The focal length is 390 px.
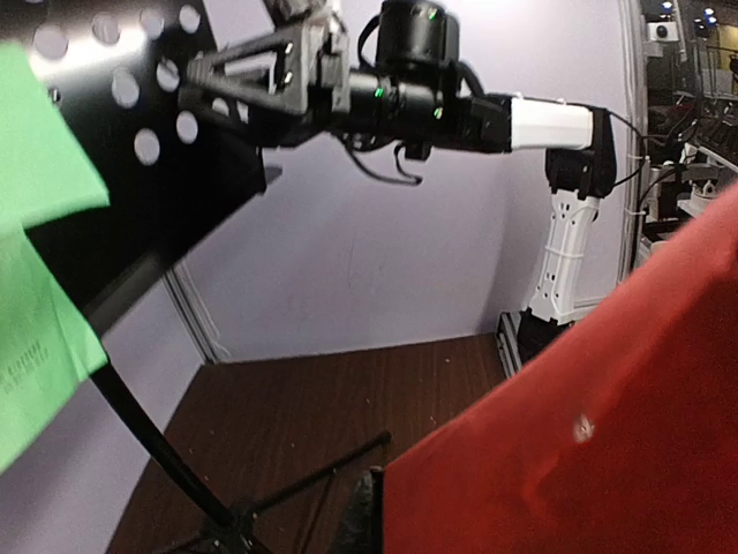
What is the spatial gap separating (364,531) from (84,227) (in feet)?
0.661

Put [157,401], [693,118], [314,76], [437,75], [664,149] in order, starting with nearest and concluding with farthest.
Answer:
[314,76], [437,75], [693,118], [664,149], [157,401]

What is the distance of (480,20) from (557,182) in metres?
0.316

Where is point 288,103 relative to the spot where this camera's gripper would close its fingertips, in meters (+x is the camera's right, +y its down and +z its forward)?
(-0.057, -0.166, 0.122)

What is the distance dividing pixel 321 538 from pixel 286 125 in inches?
20.21

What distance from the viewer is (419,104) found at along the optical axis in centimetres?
28.5

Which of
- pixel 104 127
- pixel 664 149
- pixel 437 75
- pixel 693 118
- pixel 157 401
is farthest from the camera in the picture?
pixel 157 401

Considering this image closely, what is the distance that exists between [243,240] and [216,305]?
0.198m

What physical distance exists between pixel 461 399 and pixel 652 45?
0.737 metres

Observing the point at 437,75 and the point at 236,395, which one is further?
the point at 236,395

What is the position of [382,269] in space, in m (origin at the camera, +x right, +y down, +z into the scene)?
(0.005, -0.039, 0.793)

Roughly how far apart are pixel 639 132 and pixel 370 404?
28.10 inches

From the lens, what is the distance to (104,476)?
1.692 feet

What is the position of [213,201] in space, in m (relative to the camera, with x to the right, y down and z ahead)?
(-0.120, -0.063, 0.257)

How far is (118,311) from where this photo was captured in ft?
0.578

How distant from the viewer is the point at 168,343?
79.2 centimetres

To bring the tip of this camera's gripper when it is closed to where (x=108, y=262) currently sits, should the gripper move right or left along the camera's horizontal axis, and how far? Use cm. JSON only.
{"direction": "left", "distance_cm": 14.9}

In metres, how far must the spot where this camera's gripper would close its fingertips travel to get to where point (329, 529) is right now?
0.487

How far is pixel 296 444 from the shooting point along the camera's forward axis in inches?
24.72

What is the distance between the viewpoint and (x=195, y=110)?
0.775 ft

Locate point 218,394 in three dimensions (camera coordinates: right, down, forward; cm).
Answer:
(-35.4, 23.1, 77.9)

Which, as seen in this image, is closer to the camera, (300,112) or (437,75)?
(300,112)

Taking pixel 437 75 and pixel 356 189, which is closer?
pixel 437 75

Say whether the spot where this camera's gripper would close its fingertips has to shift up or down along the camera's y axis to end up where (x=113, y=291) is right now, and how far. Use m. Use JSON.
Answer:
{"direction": "up", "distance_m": 0.051}

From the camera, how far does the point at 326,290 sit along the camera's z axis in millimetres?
826

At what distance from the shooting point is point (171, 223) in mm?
223

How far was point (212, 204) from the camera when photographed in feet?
0.843
